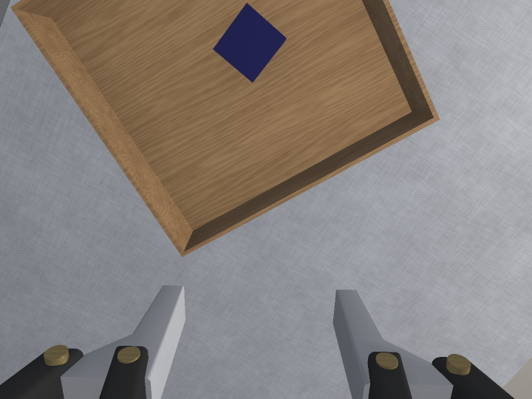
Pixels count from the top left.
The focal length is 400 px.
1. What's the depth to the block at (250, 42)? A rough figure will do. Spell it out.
Thirty-five centimetres.
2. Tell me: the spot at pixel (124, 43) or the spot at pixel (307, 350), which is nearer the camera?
The spot at pixel (124, 43).
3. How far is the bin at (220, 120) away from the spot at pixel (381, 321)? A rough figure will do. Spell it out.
Thirty-one centimetres.
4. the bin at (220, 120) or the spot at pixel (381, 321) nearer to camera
The bin at (220, 120).
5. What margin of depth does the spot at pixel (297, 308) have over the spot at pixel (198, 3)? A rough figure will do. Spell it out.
Ten centimetres.
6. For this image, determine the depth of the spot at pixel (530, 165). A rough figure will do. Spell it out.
Forty-four centimetres.
